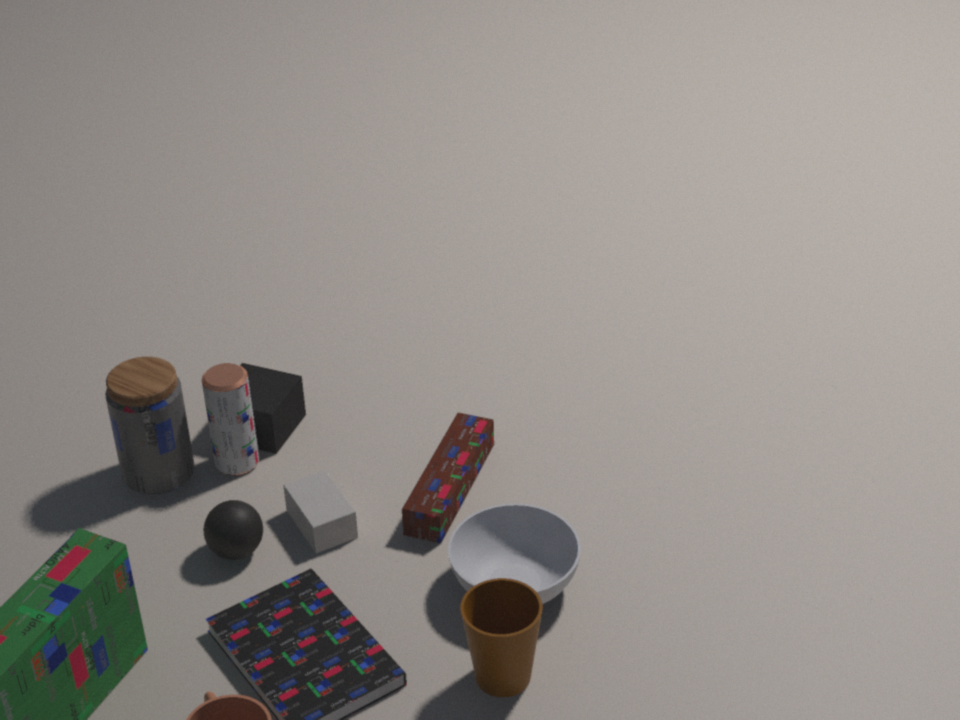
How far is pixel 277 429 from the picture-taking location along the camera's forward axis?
1.98 m

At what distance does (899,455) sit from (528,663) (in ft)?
1.90

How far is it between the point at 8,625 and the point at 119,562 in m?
0.13

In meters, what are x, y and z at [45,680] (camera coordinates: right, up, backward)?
(-0.417, -0.307, -1.572)

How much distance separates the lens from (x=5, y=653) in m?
1.52

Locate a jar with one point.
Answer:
[149,425]

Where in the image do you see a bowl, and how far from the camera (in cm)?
[516, 548], 182.8 cm

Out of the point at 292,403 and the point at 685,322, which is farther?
the point at 685,322

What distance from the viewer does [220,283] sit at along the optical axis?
2.29m

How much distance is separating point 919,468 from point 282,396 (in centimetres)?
76.3

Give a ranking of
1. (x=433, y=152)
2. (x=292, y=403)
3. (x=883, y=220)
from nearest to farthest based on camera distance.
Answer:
(x=292, y=403) → (x=883, y=220) → (x=433, y=152)

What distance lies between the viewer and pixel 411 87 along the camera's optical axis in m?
2.75

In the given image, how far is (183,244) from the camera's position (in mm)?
2376

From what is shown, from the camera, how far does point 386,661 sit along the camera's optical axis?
66.36 inches

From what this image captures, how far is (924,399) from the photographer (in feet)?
6.70

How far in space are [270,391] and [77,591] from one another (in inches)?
18.10

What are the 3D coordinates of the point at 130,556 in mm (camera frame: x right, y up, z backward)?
(-394, -222, -1849)

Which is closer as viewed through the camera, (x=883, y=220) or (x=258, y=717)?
(x=258, y=717)

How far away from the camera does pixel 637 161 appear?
253.5 centimetres
